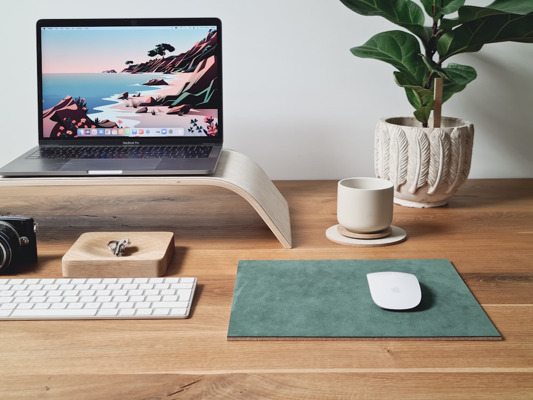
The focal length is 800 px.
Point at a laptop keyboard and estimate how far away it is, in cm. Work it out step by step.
Position in the image: (122, 153)
Edges: (28, 156), (210, 151)
Size in the image = √((210 - 28)² + (156 - 151)²) = 182 px
True size ≈ 26.5 cm
Distance from the camera = focal length · true size / size in the image = 800 · 26.5 / 182 = 116.5 cm
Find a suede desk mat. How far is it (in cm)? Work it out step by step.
Position in the image: (351, 302)
Edges: (234, 297), (481, 308)
Size in the image = √((481 - 234)² + (308 - 297)²) = 247 px
True size ≈ 28.3 cm
Distance from the camera = focal length · true size / size in the image = 800 · 28.3 / 247 = 91.7 cm
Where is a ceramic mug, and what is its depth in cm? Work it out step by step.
Position in the image: (364, 204)
Edges: (337, 200), (393, 208)
Size in the image = √((393 - 337)² + (208 - 200)²) = 57 px
True size ≈ 7.7 cm
Distance from the camera = focal length · true size / size in the image = 800 · 7.7 / 57 = 108.1 cm
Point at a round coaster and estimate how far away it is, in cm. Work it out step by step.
Position in the image: (367, 242)
Edges: (325, 236), (405, 238)
Size in the image = √((405 - 325)² + (238 - 236)²) = 80 px
True size ≈ 11.0 cm
Distance from the camera = focal length · true size / size in the image = 800 · 11.0 / 80 = 110.0 cm
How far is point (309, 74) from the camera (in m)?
1.39
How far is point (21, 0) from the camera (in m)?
1.36
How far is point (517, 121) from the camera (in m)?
1.42
